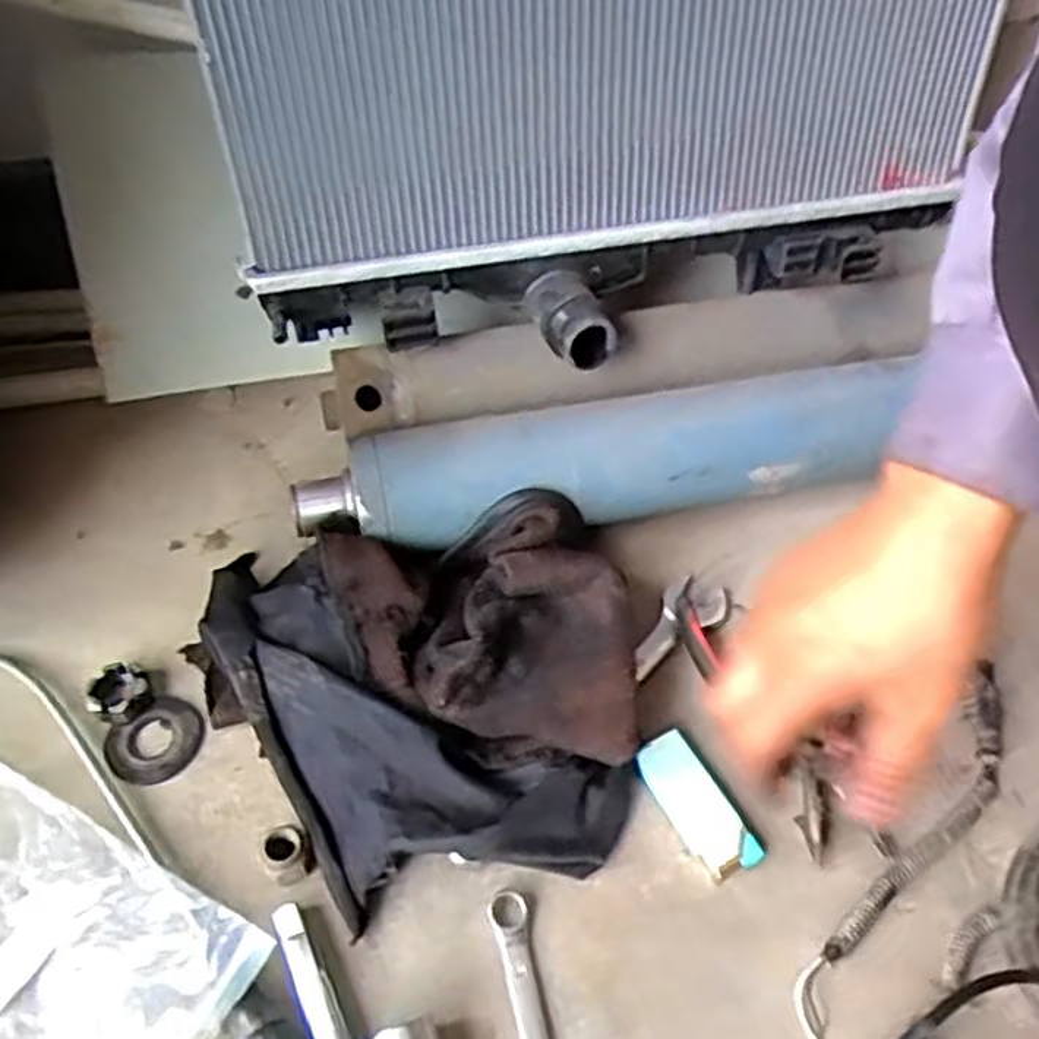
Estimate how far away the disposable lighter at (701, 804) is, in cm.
46.5
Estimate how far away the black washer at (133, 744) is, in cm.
48.4
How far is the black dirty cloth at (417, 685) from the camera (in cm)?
48.3
